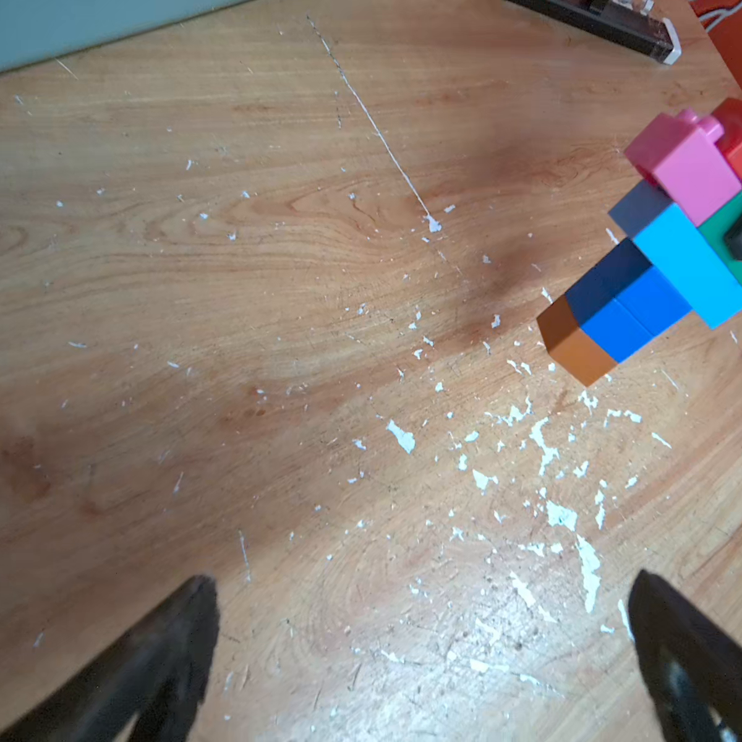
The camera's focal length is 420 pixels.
Prompt: Q: lateral offset of the pink block seen at column 673, row 153 from the end effector's fingertips. Use cm.
Response: 9.2 cm to the right

Prompt: How far up or down in the gripper frame must the TCP shift to be aligned with the pink block seen at column 673, row 153? Use cm.
Response: 8.2 cm up

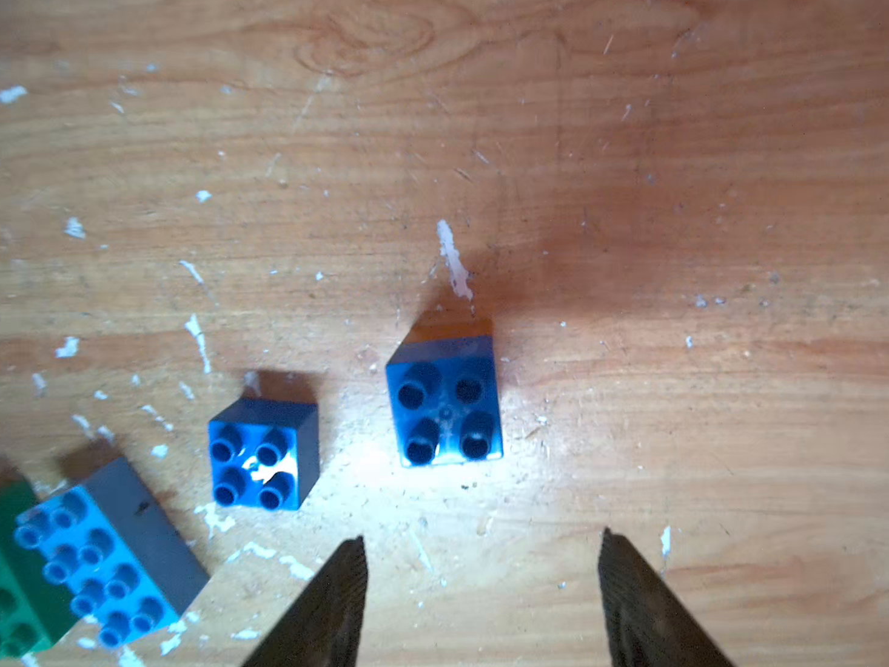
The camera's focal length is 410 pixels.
Prompt: Q: lateral offset of the dark blue square brick seen at column 441, row 375 from the end effector's fingertips. Use cm.
Response: 1.3 cm to the left

Prompt: How far up or down in the gripper frame must the TCP shift to be aligned with the dark blue square brick seen at column 441, row 375? Use cm.
Response: 2.4 cm up

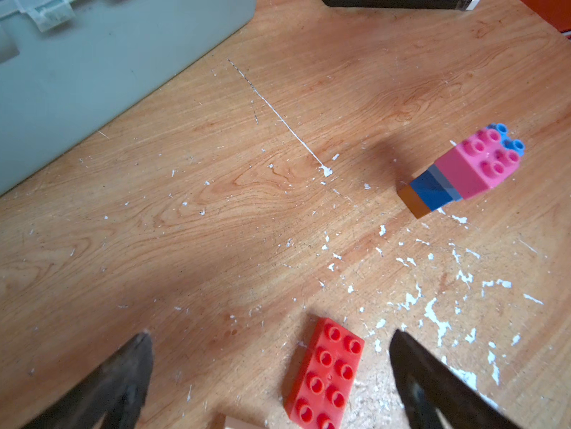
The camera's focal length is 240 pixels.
Prompt: Q: lateral offset of the red studded plastic brick seen at column 318, row 398 from the end effector's fingertips. Use cm.
Response: 3.3 cm to the right

Prompt: How far up or down in the gripper frame must the TCP shift to be aligned with the red studded plastic brick seen at column 318, row 398? Use cm.
Response: 9.0 cm down

